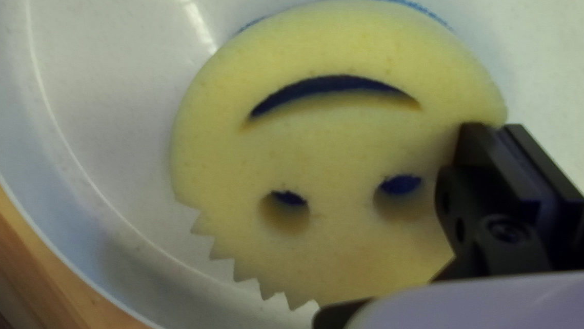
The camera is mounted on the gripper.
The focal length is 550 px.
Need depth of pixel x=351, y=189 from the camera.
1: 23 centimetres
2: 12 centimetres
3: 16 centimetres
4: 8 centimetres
3

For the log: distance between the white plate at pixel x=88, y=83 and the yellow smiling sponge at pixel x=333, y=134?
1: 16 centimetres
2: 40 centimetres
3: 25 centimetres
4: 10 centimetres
4

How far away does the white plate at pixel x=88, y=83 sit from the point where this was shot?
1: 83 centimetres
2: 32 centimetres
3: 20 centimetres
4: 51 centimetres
3

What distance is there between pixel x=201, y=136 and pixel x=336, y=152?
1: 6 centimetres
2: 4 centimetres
2

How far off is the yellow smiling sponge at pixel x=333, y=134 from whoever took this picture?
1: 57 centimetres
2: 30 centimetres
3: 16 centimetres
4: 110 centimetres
3

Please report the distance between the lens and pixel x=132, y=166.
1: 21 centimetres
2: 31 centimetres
1

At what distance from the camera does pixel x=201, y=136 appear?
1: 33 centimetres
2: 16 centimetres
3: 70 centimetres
2

